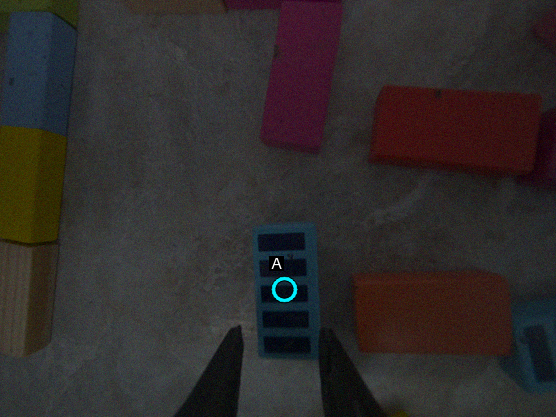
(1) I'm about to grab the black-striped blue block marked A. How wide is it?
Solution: 2.8 cm.
